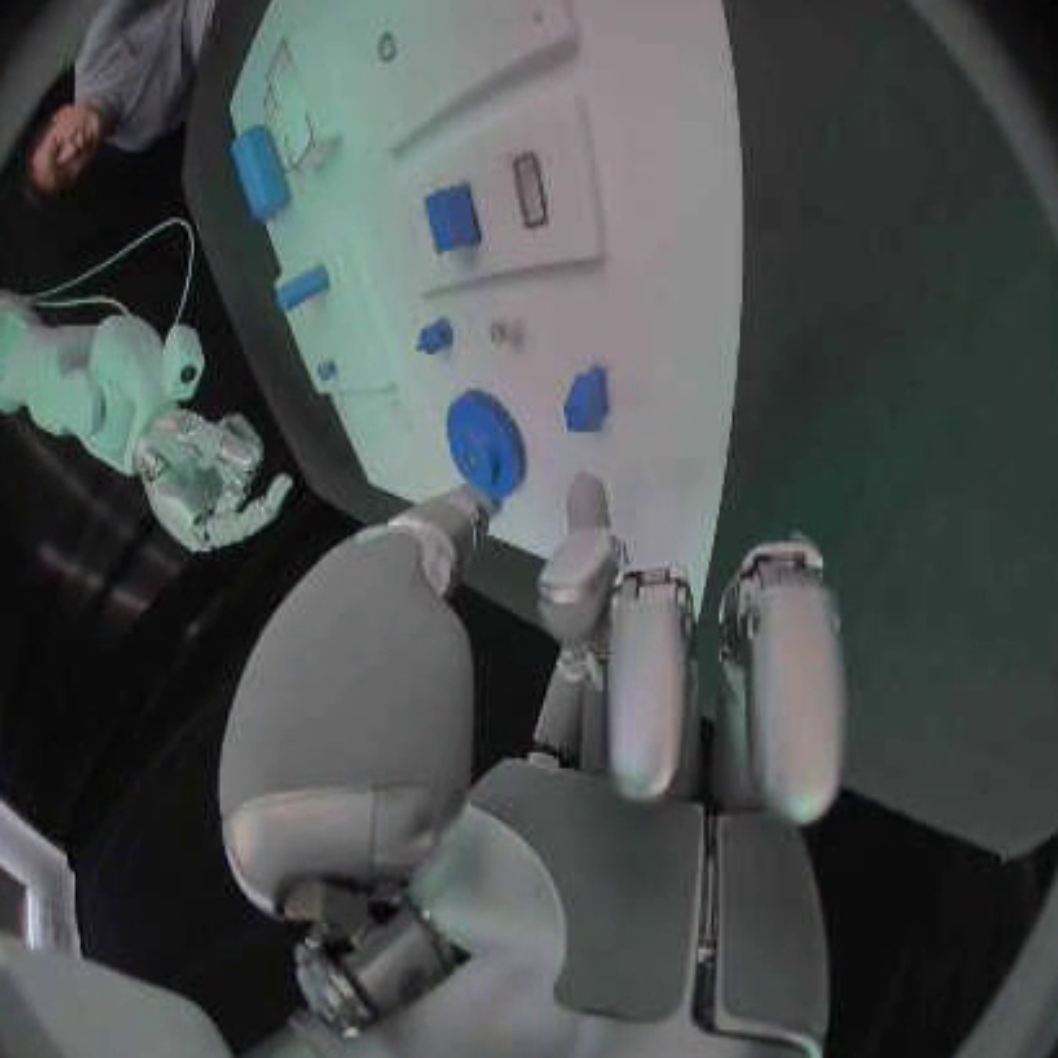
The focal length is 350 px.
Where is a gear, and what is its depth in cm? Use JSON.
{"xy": [485, 441], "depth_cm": 20.5}
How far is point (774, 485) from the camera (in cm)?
13.2
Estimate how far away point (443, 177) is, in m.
0.12
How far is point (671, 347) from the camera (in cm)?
12.6
